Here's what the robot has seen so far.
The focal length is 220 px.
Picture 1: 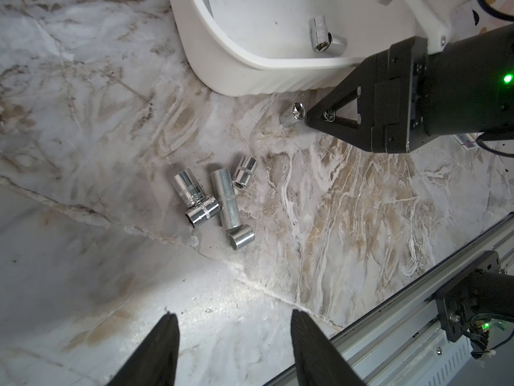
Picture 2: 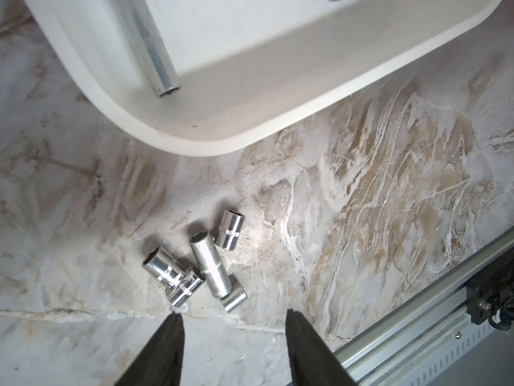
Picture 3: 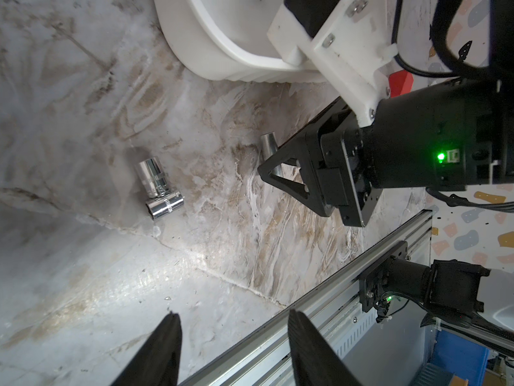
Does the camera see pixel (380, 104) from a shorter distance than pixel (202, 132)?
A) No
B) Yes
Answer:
B
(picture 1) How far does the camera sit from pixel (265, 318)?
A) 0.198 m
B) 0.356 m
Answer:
A
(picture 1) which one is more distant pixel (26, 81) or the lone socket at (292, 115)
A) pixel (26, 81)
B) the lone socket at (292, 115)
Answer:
B
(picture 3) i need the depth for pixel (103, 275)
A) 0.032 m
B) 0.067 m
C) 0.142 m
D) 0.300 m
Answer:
C
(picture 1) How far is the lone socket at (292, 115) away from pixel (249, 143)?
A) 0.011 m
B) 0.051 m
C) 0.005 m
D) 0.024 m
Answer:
B
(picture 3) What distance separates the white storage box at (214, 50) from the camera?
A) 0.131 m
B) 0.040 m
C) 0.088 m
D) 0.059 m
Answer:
A
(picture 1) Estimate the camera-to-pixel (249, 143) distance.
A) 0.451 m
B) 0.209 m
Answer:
B
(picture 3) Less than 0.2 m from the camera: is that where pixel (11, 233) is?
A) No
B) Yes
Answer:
B
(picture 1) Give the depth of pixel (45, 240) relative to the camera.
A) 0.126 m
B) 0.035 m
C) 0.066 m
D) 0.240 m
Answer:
A
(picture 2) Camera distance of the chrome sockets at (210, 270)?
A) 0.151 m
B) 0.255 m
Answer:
A
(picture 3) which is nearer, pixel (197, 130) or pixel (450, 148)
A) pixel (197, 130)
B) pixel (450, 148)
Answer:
B
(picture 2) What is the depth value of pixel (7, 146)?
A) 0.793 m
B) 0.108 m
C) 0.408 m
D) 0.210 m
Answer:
B
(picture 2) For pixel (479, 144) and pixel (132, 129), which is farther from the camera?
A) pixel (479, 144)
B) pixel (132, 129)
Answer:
A
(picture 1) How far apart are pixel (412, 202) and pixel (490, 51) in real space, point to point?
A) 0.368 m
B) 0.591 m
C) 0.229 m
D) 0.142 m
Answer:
C
